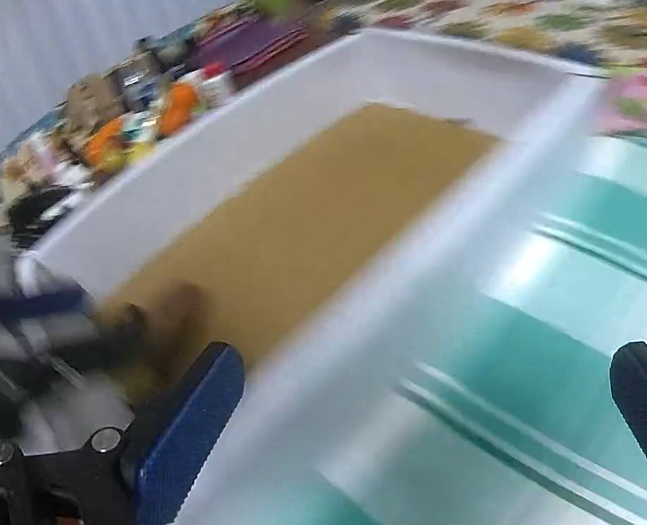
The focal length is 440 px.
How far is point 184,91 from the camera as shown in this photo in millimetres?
765

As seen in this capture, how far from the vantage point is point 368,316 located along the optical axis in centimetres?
21.2

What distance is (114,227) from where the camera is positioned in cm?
41.6

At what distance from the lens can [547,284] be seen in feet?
0.985

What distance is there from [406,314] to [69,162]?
89.9 cm

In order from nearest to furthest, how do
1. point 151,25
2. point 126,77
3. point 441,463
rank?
point 441,463
point 126,77
point 151,25

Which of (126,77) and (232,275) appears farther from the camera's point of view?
(126,77)

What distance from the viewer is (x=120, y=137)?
2.473ft

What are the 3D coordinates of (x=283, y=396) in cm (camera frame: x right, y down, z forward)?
(-2.0, 6.2, 19.7)

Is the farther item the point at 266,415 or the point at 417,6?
the point at 417,6

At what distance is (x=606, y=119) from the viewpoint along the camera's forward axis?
37.2 cm

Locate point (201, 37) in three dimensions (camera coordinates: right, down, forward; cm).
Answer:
(-42.5, -68.9, 122.3)

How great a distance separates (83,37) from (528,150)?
2.874m

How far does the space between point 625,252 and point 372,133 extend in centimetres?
31.6

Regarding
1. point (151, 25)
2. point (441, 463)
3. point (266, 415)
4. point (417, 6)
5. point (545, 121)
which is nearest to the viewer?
point (266, 415)

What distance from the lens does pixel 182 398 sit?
0.298ft

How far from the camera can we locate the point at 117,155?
2.327 ft

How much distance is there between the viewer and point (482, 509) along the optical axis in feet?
0.707

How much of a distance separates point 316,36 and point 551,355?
1.075 m

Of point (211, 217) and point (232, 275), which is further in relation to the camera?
point (211, 217)

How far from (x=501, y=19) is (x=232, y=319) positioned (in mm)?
952

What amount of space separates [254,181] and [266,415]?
35.2 cm

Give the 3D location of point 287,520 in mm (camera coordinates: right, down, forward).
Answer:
(-32, 167, 249)
